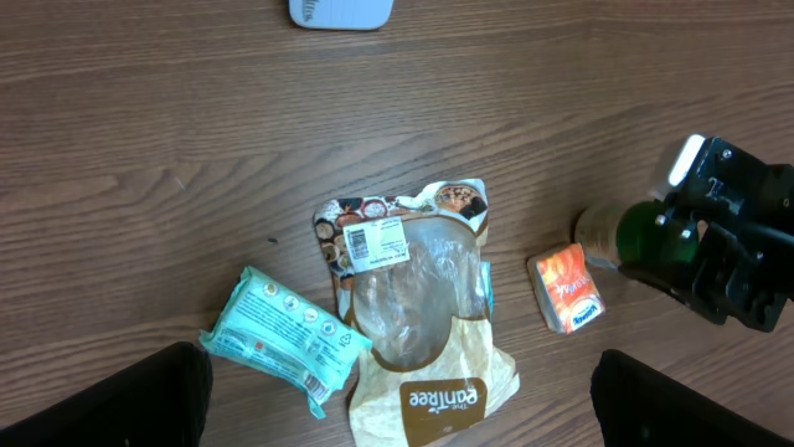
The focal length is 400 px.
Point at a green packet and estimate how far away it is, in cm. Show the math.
Position in the image: (277, 334)
Opposite edges: (226, 306), (345, 379)
Span in the image = √((345 − 226)² + (379 − 306)²) = 140 px
True span ≈ 11.7 cm
Depth = focal length × true span / span in the image = 400 × 11.7 / 140 = 33.4 cm
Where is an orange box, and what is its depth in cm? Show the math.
Position in the image: (566, 292)
Opposite edges: (550, 252), (580, 325)
Span in the image = √((580 − 550)² + (325 − 252)²) = 79 px
True span ≈ 7.5 cm
Depth = focal length × true span / span in the image = 400 × 7.5 / 79 = 38.0 cm
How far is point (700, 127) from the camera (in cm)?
46.8
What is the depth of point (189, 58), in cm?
34.5
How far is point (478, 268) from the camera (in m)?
0.328
